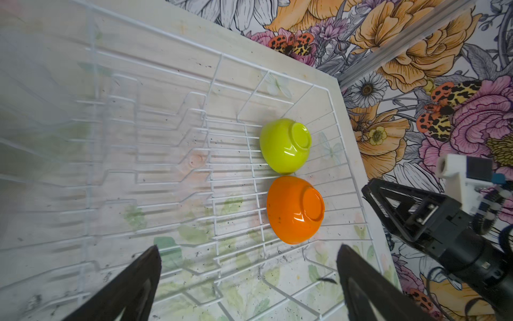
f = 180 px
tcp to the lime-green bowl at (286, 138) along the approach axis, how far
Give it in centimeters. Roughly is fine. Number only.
24
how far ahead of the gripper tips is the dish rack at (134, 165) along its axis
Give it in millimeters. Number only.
161
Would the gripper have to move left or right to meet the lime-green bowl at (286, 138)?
right
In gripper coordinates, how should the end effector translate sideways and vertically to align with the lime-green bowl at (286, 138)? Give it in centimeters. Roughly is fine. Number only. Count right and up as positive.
[7, -4]
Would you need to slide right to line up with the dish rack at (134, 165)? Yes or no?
No
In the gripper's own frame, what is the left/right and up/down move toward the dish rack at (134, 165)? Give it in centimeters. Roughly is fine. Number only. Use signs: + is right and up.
[-16, -4]
